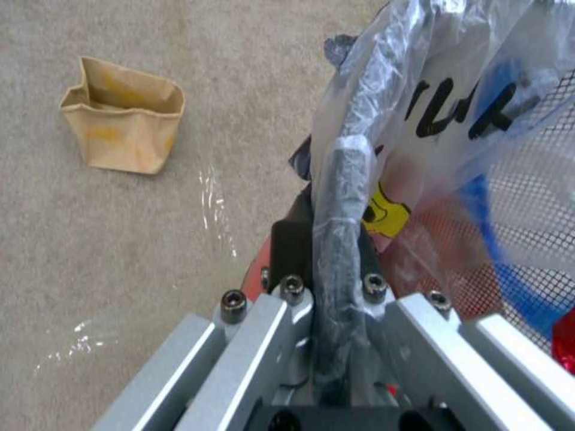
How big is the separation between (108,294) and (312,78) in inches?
21.95

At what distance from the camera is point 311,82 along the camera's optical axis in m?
0.717

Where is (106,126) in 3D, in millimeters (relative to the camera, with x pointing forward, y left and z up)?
(452, 280, 102)

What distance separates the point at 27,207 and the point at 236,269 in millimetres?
309

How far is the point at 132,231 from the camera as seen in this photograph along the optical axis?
1.485ft

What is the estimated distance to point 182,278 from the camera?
1.496 ft

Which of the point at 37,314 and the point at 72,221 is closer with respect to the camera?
the point at 37,314

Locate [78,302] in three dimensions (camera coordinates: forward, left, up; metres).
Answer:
(0.399, 0.287, -0.091)

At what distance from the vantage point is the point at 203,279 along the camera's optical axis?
466mm

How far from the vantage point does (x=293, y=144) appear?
0.629 meters

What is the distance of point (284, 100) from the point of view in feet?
2.177

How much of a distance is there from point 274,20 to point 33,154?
545 mm

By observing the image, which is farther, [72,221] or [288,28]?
[288,28]

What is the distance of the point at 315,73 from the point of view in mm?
738

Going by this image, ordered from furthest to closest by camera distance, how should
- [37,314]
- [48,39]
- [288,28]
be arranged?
1. [288,28]
2. [48,39]
3. [37,314]

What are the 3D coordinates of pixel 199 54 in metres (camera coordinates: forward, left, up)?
(0.618, 0.184, 0.254)

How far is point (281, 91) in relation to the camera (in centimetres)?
67.0

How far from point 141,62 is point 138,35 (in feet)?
0.201

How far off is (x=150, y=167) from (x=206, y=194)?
9.5 cm

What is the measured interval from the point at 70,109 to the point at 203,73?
25.6cm

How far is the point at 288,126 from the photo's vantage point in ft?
2.116

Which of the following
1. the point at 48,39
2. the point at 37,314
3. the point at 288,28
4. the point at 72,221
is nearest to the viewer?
the point at 37,314

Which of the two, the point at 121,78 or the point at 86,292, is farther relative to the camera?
the point at 121,78
